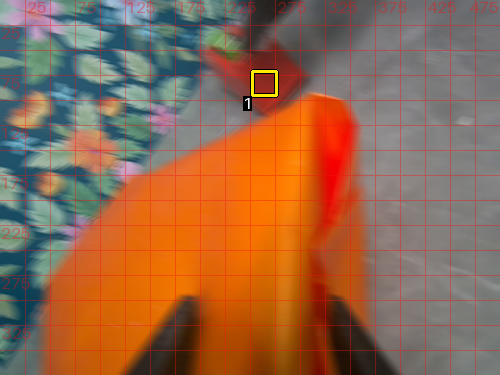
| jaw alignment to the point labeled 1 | right: 0.5 centimetres and up: 3.8 centimetres |
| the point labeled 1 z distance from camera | 26.5 centimetres |
